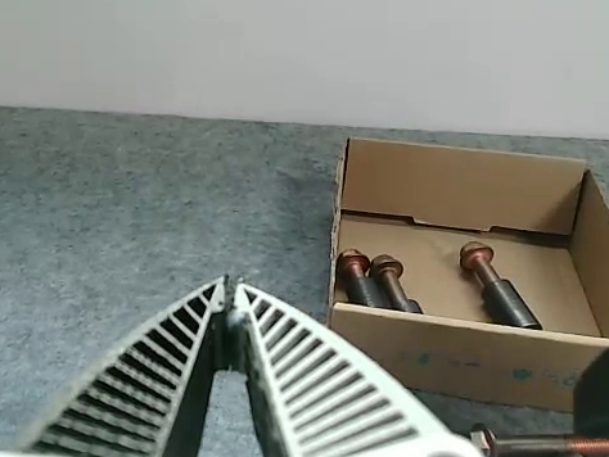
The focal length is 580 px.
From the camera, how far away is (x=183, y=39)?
45.5 cm

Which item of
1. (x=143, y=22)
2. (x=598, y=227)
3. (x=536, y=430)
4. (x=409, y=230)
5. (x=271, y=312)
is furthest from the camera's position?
(x=143, y=22)

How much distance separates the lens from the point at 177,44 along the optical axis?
457 millimetres

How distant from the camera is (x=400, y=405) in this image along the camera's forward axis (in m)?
0.091

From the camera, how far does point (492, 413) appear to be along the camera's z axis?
291mm

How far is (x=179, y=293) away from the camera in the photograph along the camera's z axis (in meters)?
0.334

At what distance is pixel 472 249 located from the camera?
0.357m

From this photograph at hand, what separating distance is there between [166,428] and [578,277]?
33.9 cm

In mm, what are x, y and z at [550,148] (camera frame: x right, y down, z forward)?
(204, -67, 496)

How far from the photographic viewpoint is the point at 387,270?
339 millimetres

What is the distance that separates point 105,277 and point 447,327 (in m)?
0.196

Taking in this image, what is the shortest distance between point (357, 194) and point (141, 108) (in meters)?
0.219

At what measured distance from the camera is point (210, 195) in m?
0.409

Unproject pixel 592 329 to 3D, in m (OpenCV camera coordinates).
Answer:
(0.160, 0.056, 0.338)

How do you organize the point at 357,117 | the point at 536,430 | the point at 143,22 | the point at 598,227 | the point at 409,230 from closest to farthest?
the point at 536,430 → the point at 598,227 → the point at 409,230 → the point at 143,22 → the point at 357,117

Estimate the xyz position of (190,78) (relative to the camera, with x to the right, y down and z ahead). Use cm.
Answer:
(-9.5, -12.6, 47.6)

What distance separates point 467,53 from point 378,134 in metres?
0.094

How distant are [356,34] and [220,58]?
0.111m

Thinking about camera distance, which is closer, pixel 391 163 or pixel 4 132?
pixel 391 163

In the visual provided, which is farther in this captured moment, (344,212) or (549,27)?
(549,27)

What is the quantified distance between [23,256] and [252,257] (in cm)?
14.0

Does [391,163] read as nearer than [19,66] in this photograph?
Yes

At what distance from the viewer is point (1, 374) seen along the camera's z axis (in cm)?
28.2
